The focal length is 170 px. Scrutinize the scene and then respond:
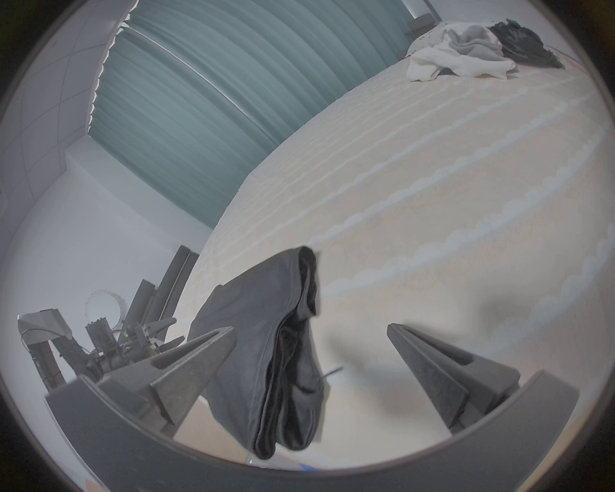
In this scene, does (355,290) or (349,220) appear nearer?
(355,290)

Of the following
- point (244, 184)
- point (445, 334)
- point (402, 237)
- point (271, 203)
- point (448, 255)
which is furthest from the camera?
point (244, 184)

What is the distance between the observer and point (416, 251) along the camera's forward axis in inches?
4.74

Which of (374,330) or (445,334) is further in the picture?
(374,330)

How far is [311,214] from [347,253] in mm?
113

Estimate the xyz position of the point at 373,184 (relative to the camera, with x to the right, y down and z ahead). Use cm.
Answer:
(8.6, -7.9, 19.7)

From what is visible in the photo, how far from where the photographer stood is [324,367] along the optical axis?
115 millimetres

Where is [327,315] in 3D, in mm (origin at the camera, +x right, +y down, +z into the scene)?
(19, 63, 143)

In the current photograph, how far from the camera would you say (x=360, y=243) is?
6.48 inches

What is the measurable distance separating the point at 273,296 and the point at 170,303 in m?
2.133

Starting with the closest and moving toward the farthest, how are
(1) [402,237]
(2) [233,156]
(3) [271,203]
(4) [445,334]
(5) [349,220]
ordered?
(4) [445,334] < (1) [402,237] < (5) [349,220] < (3) [271,203] < (2) [233,156]

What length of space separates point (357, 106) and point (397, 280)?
0.628 m

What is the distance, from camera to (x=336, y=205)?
22.8cm

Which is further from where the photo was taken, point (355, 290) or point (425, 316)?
point (355, 290)

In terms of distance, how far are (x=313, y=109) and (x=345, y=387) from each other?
1.663 m

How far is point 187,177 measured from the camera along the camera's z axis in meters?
1.663

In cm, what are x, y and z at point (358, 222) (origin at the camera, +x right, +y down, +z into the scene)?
(5.9, -2.7, 18.2)

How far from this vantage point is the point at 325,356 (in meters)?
0.121

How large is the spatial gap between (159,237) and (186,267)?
2.001 feet

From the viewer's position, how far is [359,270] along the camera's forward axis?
148 mm

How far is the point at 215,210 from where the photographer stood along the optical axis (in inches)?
81.90

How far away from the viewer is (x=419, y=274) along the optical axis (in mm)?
110

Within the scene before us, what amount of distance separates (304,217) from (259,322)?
0.562 feet
